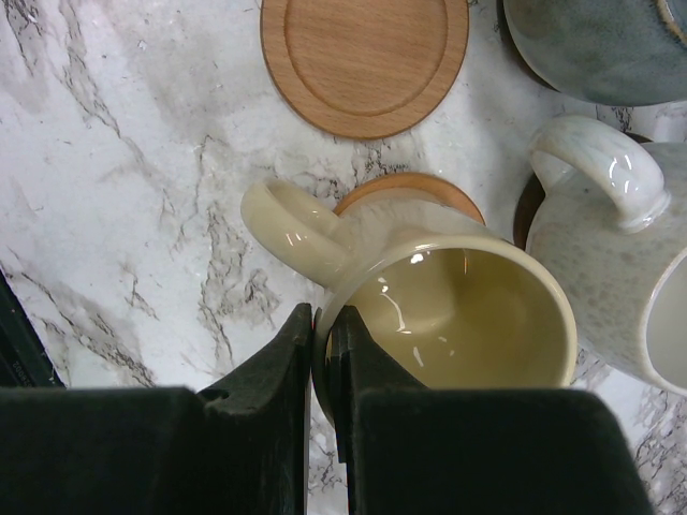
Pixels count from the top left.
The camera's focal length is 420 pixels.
Prompt: How far away does the marble table at (129, 215) sit from the point where this was shot? A rough figure will do.
Response: ~207 millimetres.

Prompt: Distance of pixel (185, 235) relative to the marble table at (129, 215)? A rough figure will do.
Response: ~28 millimetres.

Prompt: How far away does the yellow mug at (462, 317) sit from the point where this was shot? A rough figure will do.
Response: ~179 millimetres.

Prompt: Roughly how far is the grey-blue mug at (601, 38) from the cream speckled mug at (644, 290) in the actual scene? A rough figure will do.
Response: ~81 millimetres.

Prompt: Which is closest to the camera between the cream speckled mug at (644, 290) and the dark coaster at (523, 220)?
Response: The cream speckled mug.

Prompt: Please determine whether the bare coaster at (365, 59) is closer to the camera than the grey-blue mug at (601, 38). (Y/N)
Response: N.

Prompt: What is the distance between the camera and the light brown coaster at (413, 185)? A rough figure will do.
Response: ~206 millimetres.

Prompt: What depth does the camera see pixel (185, 235) at? A rough figure will do.
Response: ~213 millimetres.

